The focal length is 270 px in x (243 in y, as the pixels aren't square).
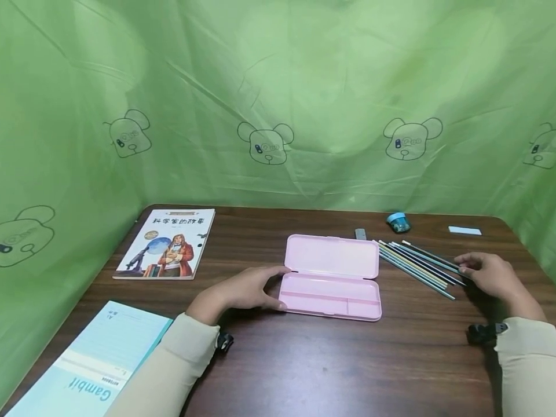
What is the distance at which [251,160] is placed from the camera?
642mm

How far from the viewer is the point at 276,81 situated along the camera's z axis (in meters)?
0.505

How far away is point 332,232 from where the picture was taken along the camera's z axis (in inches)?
27.02

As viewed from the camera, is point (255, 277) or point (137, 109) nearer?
point (255, 277)

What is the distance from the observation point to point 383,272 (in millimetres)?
584

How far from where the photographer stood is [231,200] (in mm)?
759

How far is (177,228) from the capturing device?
70.2 centimetres

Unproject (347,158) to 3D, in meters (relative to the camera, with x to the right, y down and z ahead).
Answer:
(0.162, -0.128, 0.614)

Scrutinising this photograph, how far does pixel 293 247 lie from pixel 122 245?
415 millimetres

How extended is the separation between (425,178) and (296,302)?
447mm

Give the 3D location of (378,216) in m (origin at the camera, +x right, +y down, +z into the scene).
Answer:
(0.281, 0.026, 0.736)

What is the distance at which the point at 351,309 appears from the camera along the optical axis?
1.684ft

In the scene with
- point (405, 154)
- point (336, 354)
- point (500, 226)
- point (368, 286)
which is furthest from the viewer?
point (500, 226)

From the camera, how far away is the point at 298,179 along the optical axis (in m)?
0.667

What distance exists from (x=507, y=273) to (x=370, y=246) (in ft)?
0.811

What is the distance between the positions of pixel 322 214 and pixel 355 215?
94mm

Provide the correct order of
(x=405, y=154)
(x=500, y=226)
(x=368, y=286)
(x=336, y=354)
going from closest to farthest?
(x=336, y=354) → (x=368, y=286) → (x=405, y=154) → (x=500, y=226)

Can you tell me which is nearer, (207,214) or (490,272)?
(490,272)

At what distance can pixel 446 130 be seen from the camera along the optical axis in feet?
1.794

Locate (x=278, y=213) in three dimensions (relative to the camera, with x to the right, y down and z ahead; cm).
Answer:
(0.1, 1.4, 75.8)

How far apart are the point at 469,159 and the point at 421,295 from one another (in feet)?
1.177

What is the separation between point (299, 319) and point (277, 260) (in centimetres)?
15.1

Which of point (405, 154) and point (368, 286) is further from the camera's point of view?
point (405, 154)
